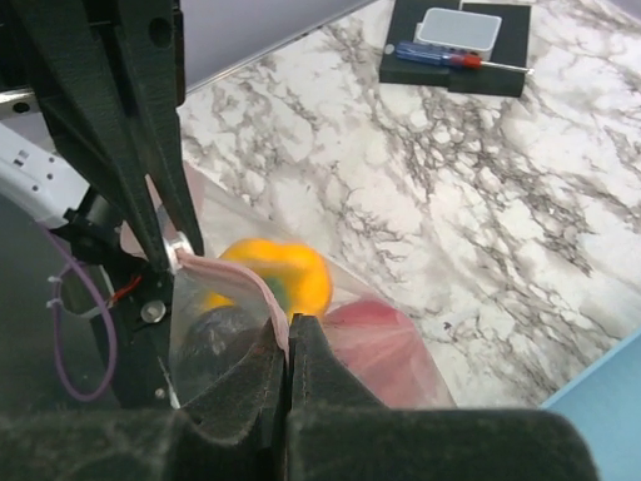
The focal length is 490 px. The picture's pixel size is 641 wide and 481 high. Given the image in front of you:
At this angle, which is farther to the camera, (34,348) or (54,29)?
(34,348)

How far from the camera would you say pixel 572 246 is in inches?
22.48

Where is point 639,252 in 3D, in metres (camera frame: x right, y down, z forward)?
(0.364, 0.014, 0.557)

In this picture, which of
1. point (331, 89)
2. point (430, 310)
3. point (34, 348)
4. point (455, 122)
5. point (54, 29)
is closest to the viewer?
point (54, 29)

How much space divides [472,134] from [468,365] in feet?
1.03

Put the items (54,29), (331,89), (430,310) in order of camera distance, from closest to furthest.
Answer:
(54,29)
(430,310)
(331,89)

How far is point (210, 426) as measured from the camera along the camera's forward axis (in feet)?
0.22

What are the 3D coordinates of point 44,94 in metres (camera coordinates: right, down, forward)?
(-0.104, -0.055, 0.185)

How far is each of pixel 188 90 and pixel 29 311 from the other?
40.1 centimetres

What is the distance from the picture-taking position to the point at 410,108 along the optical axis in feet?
2.31

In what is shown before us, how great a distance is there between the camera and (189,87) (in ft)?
2.58

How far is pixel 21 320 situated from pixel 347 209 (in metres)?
0.44

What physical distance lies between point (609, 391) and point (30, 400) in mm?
645

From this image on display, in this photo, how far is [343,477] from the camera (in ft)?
0.10

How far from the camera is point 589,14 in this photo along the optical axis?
0.74 m

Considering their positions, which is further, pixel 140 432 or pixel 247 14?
pixel 247 14

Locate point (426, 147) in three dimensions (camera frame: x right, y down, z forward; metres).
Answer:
(0.143, -0.125, 0.667)

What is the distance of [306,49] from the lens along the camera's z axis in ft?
2.60

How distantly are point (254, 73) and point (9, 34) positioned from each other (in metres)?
0.63

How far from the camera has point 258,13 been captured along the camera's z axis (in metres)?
0.80

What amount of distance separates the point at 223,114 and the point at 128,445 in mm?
757

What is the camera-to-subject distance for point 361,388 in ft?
0.28

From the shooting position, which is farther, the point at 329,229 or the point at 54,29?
the point at 329,229
